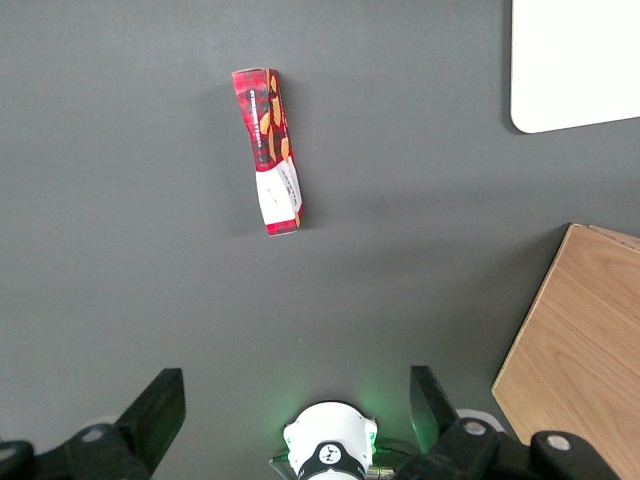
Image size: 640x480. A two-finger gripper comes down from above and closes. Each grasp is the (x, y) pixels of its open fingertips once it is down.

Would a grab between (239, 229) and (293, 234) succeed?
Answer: No

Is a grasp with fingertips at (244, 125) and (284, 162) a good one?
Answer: No

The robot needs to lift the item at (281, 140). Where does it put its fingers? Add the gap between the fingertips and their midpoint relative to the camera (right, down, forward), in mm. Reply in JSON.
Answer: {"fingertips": [[241, 157], [298, 162]], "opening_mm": 76, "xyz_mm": [-71, -114, 520]}

